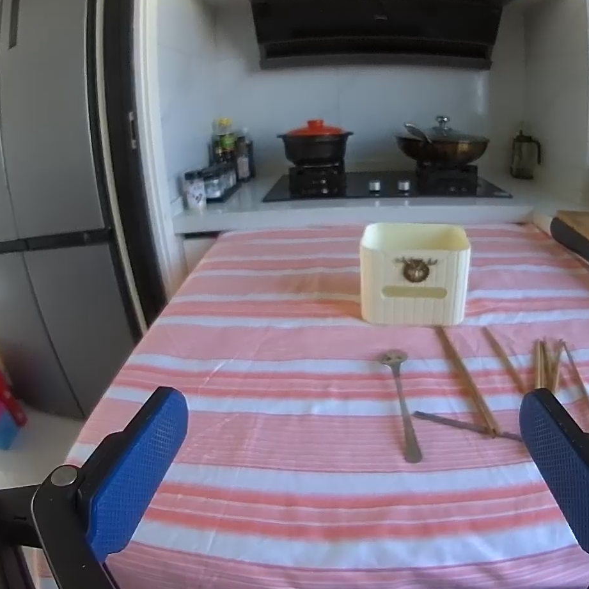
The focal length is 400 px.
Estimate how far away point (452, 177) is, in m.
1.219
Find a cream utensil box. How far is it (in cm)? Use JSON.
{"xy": [414, 268], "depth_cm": 55.2}
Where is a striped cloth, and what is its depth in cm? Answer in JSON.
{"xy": [290, 514], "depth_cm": 30.0}
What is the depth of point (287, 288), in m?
0.712
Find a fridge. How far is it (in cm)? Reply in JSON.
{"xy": [44, 144], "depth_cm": 84.3}
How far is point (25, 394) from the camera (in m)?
1.250
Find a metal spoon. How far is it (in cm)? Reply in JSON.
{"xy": [392, 358], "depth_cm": 51.6}
